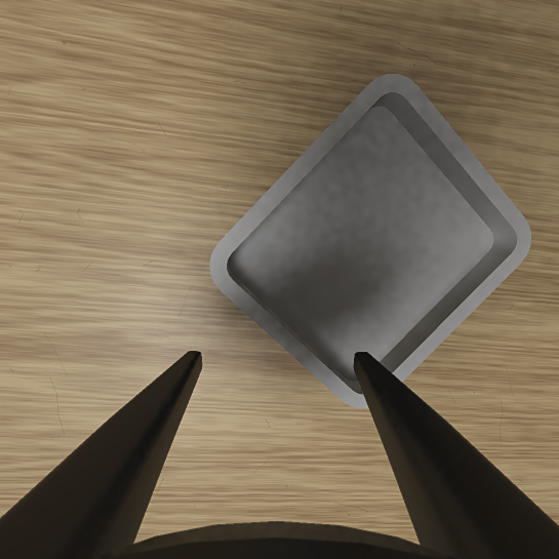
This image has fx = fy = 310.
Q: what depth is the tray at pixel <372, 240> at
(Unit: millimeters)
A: around 168 mm
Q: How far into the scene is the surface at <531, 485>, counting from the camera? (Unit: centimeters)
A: around 20.5 cm
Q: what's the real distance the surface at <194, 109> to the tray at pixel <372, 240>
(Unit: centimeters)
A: around 11.3 cm
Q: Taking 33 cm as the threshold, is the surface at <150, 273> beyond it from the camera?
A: no
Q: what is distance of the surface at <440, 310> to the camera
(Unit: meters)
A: around 0.170 m
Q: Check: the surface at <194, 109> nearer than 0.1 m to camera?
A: no
